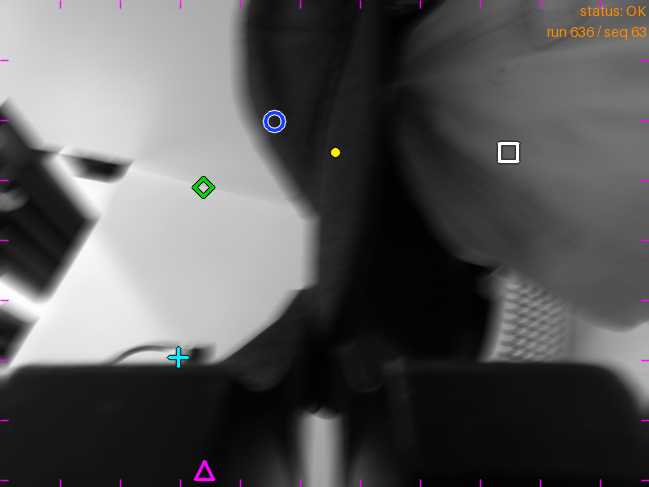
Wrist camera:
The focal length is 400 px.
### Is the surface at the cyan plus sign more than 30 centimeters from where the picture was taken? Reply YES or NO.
YES.

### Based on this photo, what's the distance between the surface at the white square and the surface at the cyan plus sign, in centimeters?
43.4

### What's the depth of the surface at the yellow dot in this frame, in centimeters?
10.7

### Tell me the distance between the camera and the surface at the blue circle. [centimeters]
13.3

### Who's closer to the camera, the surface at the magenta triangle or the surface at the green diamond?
surface at the magenta triangle

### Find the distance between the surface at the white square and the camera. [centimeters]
14.6

